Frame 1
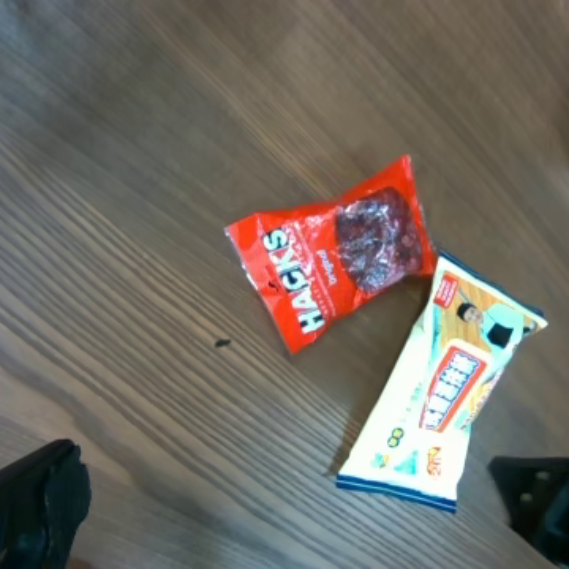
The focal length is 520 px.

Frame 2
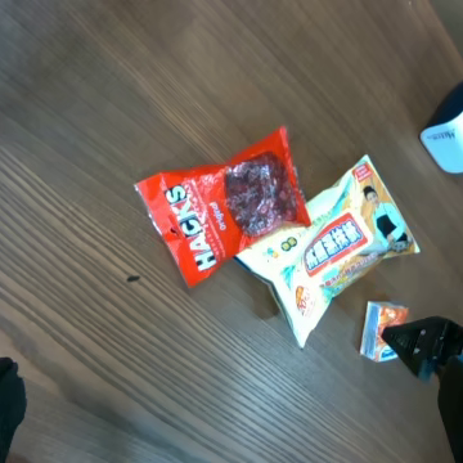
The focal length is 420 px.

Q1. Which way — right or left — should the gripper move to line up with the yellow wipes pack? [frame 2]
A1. Right

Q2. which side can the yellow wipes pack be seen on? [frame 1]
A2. Right

